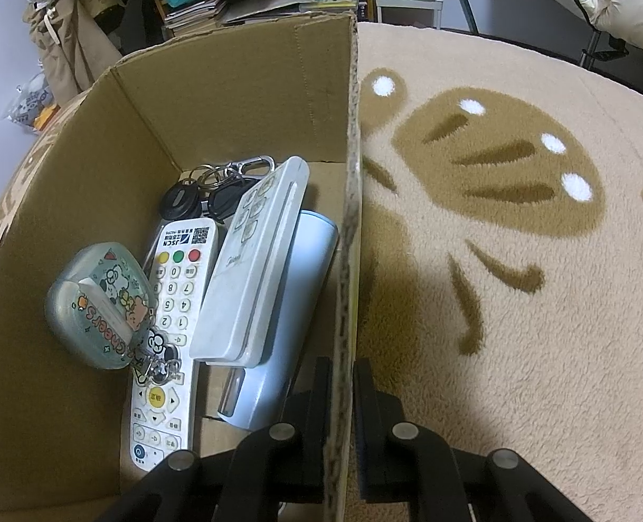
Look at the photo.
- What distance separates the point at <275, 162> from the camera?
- 0.220 metres
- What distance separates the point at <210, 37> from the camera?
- 0.132 metres
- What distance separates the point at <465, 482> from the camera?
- 0.058 metres
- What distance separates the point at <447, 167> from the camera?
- 0.204 metres
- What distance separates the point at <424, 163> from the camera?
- 0.207 metres
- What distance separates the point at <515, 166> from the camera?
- 0.197 metres
